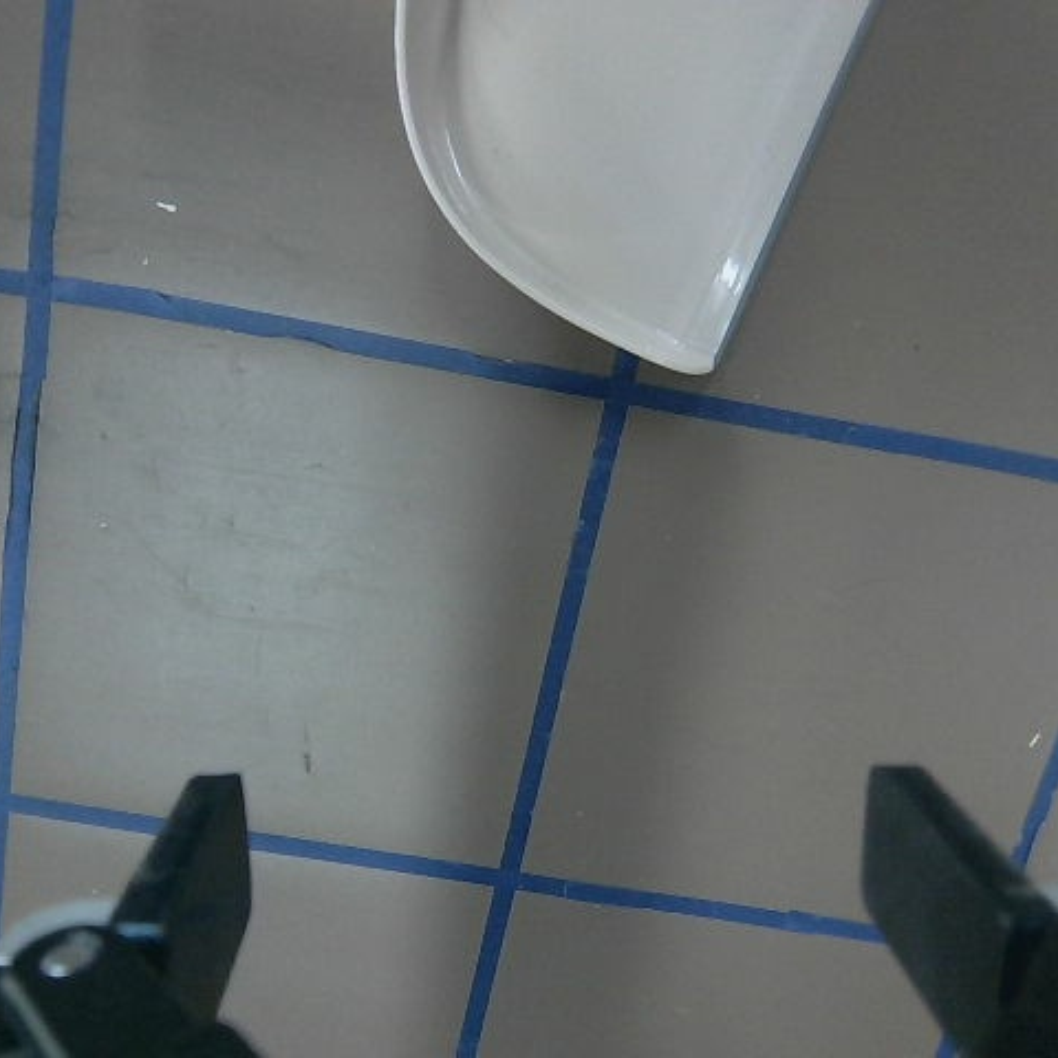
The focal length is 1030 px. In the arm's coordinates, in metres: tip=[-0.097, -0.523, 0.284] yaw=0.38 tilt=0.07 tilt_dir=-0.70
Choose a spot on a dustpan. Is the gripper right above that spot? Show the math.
Dustpan: pixel (620, 157)
Spot straight below the gripper: (501, 443)
Gap right in the picture ≈ 0.047 m
Gap up in the picture ≈ 0.113 m
Picture right, in the arm's axes = (cos(yaw), sin(yaw)) = (cos(0.38), sin(0.38)) = (0.929, 0.371)
Picture up, in the arm's axes = (-sin(yaw), cos(yaw)) = (-0.371, 0.929)
Move = gap right · picture right + gap up · picture up = 0.047 · (0.929, 0.371) + 0.113 · (-0.371, 0.929) = (0.002, 0.122) m
Goal = tip + move = (-0.097, -0.523) + (0.002, 0.122) = (-0.095, -0.401) m
Length of the move = √(0.002² + 0.122²) = 0.122 m
Lined up (within 0.02 m)? 0.122 ≥ 0.02, so no
